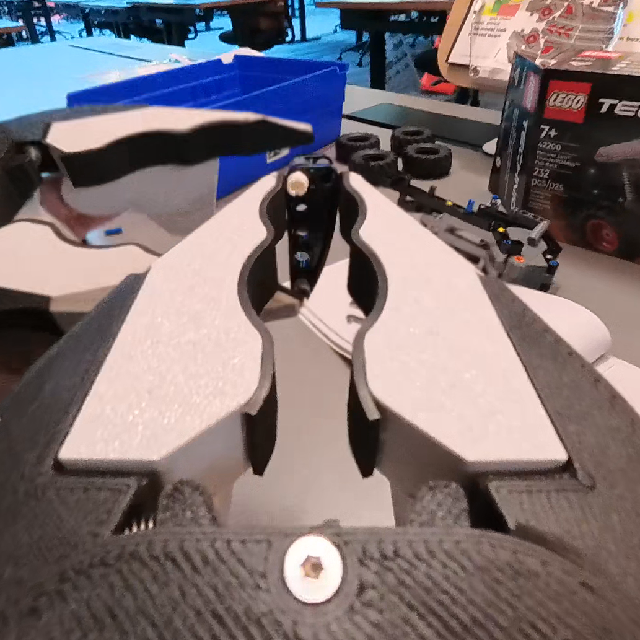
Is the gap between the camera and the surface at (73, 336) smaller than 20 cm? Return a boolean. True
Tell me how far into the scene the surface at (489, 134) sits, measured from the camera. 64.1 cm.
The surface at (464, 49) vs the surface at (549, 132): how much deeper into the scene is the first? 14.8 cm.
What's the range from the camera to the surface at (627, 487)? 6.7 cm.
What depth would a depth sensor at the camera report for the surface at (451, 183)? 52.8 cm.
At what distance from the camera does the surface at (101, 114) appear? 18.9 cm.
